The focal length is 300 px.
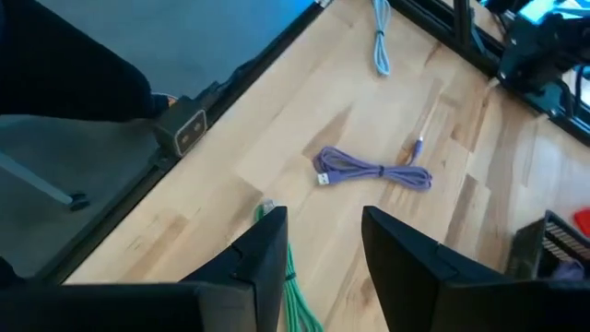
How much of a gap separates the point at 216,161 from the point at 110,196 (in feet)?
0.358

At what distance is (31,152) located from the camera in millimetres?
1066

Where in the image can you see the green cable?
(294,286)

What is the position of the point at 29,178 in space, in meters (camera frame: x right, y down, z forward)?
(-0.943, 0.042, 1.023)

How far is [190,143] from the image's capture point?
31.8 centimetres

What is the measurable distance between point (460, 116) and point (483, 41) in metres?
0.191

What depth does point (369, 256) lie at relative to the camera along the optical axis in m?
0.096

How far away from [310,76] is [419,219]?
24.5 cm

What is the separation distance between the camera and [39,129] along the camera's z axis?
1101 millimetres

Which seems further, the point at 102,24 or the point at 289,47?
the point at 102,24

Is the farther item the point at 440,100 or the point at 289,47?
the point at 440,100

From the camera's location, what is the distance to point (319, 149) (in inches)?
14.99

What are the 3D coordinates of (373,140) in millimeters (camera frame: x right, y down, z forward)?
(101, -35, 411)

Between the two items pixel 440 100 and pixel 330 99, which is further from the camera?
pixel 440 100

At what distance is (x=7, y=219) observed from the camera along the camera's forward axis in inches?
38.51

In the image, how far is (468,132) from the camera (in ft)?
1.544

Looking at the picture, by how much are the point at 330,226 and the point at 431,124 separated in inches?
9.43

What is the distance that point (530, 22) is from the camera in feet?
1.962
